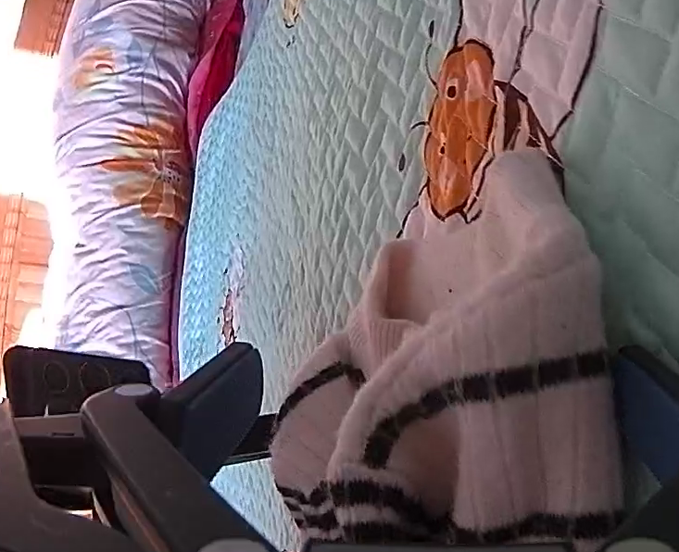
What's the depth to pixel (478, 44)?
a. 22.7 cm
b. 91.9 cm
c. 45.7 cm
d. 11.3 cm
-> a
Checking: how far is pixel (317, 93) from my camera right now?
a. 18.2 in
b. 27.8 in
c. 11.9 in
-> a
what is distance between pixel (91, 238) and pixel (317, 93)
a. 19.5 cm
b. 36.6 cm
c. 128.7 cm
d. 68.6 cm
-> d
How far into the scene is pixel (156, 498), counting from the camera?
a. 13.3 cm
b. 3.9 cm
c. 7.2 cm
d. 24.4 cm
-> c
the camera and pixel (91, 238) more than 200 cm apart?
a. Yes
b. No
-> b
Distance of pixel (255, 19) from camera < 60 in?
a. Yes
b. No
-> a
